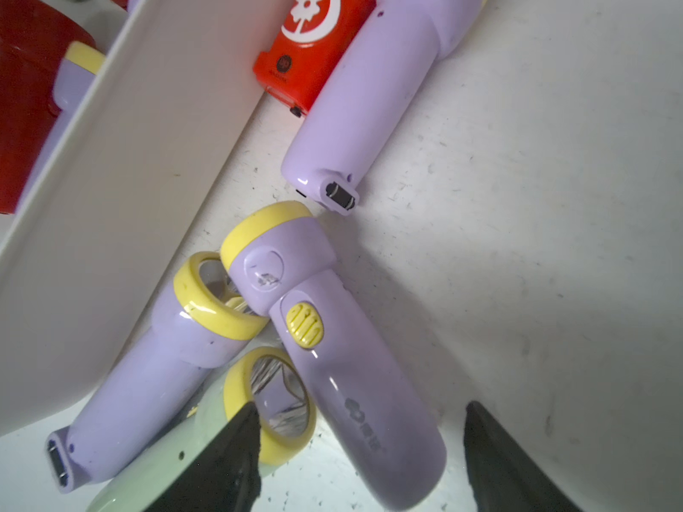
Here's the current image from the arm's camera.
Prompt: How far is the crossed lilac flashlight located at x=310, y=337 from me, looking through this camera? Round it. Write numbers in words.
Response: four inches

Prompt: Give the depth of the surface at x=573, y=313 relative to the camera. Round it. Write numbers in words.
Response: five inches

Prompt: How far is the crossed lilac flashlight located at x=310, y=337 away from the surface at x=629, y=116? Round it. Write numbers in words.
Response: seven inches

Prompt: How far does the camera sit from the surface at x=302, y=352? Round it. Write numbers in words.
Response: five inches

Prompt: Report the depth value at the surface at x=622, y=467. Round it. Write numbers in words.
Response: four inches

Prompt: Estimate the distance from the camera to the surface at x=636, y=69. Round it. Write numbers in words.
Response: five inches

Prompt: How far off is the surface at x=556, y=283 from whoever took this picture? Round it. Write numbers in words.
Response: five inches

